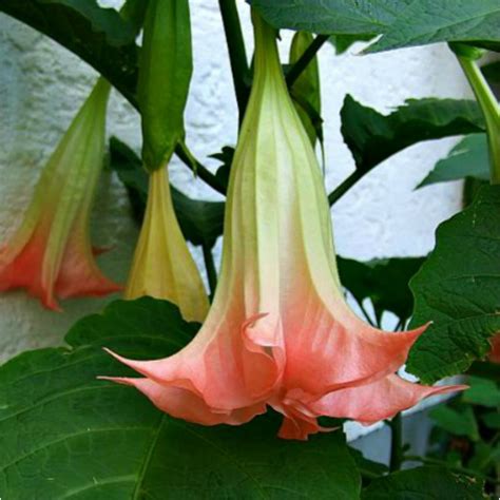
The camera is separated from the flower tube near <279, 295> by 64.0 cm.
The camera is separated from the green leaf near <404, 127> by 89.5 cm.
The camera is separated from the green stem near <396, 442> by 103.3 cm.
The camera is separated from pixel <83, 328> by 77.3 cm.
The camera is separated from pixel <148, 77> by 77.5 cm.
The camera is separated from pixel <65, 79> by 99.6 cm.
